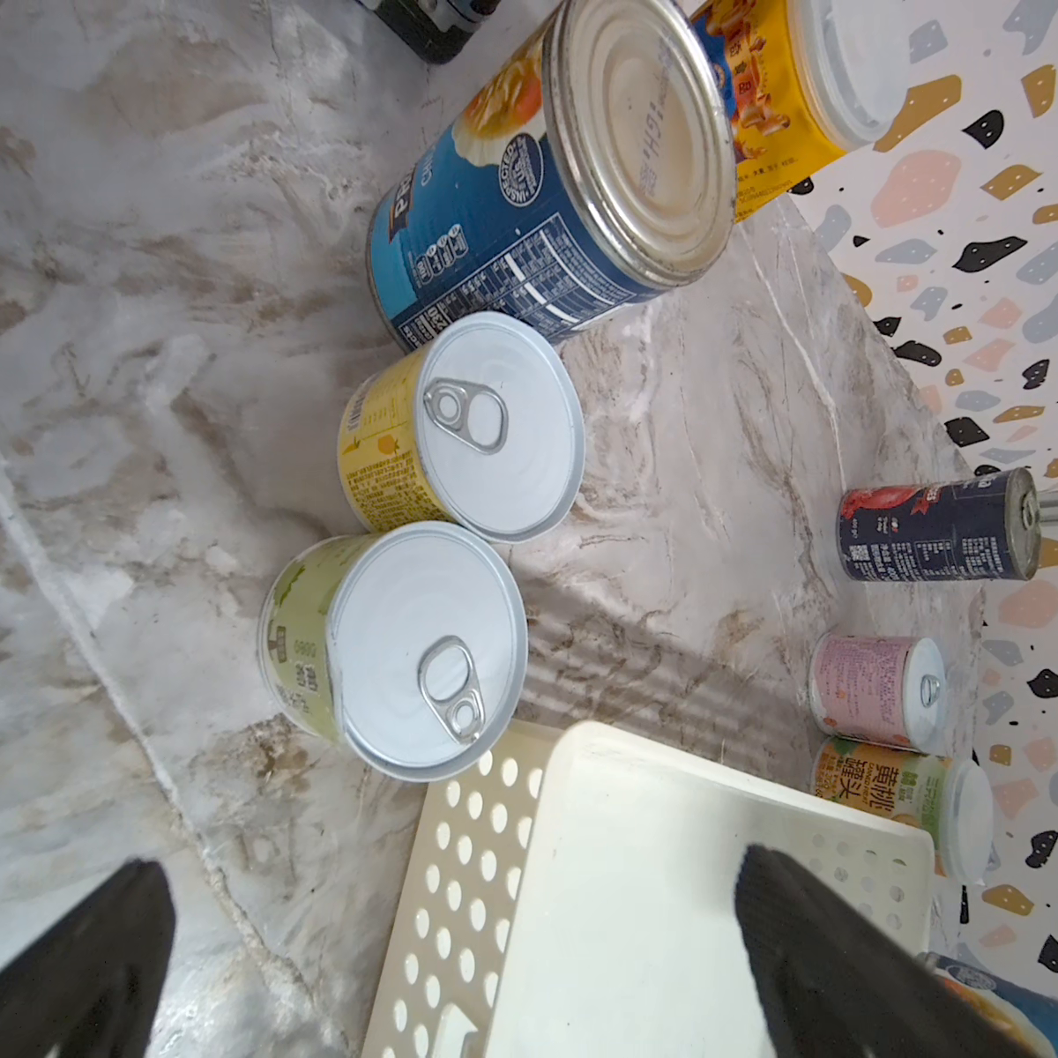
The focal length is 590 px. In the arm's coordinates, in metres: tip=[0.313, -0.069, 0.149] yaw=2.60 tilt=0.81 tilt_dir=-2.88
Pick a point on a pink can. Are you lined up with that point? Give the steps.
Pink can: at (874, 685)
Where the gripper would land, going straight down: (220, 736)
Offset right in the image ≈ 0.425 m
Offset up in the image ≈ -0.012 m, after correcting for the viewing angle (in raw pixels, the point is above the landing spot)
Image right, in the arm's axes = (cos(yaw), sin(yaw)) = (cos(2.60), sin(2.60)) = (-0.857, 0.516)
Image up, in the arm's axes = (-sin(yaw), cos(yaw)) = (-0.516, -0.857)
Move = offset right × image right + offset up × image up = 0.425 × (-0.857, 0.516) + (-0.012) × (-0.516, -0.857) = (-0.358, 0.230) m
Target = tip + move = (0.313, -0.069) + (-0.358, 0.230) = (-0.045, 0.161) m
Distance to move = √((-0.358)² + 0.230²) = 0.426 m
Lined up (within 0.02 m)? 0.426 ≥ 0.02, so no
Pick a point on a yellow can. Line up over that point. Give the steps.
Yellow can: at (462, 428)
Where the gripper would land, going straight down: (220, 736)
Offset right in the image ≈ 0.057 m
Offset up in the image ≈ 0.096 m
Image right, in the arm's axes = (cos(yaw), sin(yaw)) = (cos(2.60), sin(2.60)) = (-0.857, 0.516)
Image up, in the arm's axes = (-sin(yaw), cos(yaw)) = (-0.516, -0.857)
Move = offset right × image right + offset up × image up = 0.057 × (-0.857, 0.516) + 0.096 × (-0.516, -0.857) = (-0.098, -0.053) m
Target = tip + move = (0.313, -0.069) + (-0.098, -0.053) = (0.215, -0.122) m
Distance to move = √((-0.098)² + (-0.053)²) = 0.111 m
Already lined up (within 0.02 m)? 0.111 ≥ 0.02, so no
